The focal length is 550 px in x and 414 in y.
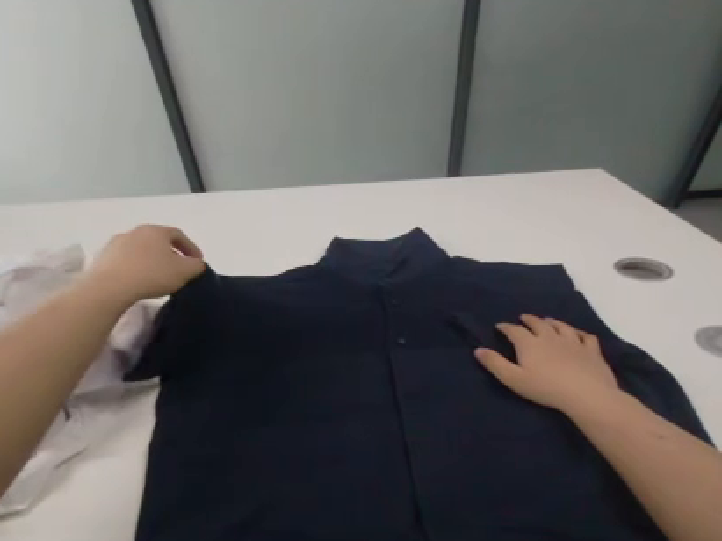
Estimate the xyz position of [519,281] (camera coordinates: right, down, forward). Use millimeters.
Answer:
(185, 19, 643)

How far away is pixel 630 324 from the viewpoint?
1.902ft

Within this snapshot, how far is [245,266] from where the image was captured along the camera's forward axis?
27.35 inches

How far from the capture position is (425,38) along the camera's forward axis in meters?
1.84

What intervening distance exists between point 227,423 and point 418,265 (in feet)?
1.13

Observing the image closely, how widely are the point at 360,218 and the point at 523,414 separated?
0.47 metres

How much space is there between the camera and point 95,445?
44.3 centimetres

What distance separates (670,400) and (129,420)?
47.6cm

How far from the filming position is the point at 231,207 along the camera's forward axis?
35.06 inches

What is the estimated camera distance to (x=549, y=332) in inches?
20.72

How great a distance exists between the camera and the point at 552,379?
46.2cm

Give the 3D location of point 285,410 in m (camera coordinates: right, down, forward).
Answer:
(-0.067, 0.164, 0.467)

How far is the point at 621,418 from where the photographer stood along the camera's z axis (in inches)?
16.00

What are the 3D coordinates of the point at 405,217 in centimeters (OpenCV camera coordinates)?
(6.6, -10.0, 81.4)

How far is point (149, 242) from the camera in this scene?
0.42 metres
